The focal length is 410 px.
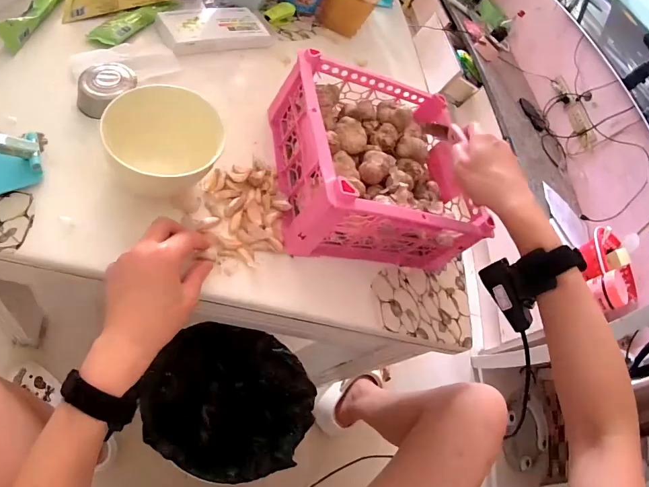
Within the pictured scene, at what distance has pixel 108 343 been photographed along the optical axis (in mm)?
269

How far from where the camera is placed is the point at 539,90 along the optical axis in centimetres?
180.9

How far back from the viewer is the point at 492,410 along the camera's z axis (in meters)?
0.472

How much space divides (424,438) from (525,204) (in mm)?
326

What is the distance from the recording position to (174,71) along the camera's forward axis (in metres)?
0.482

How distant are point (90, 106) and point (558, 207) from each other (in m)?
1.369

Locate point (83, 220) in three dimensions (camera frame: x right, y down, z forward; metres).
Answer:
(-0.223, -0.029, 0.340)

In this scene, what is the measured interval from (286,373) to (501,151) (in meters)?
0.429

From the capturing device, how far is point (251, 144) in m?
0.499

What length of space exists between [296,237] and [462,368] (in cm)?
98.5

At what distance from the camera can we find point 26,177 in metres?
0.321

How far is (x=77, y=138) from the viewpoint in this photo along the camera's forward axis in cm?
37.9

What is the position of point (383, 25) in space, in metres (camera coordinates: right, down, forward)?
(0.151, -0.521, 0.878)

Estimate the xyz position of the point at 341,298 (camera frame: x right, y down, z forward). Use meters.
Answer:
(0.019, 0.059, 0.444)

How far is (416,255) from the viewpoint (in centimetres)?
50.2

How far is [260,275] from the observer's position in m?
0.409

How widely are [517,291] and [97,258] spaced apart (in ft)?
1.247
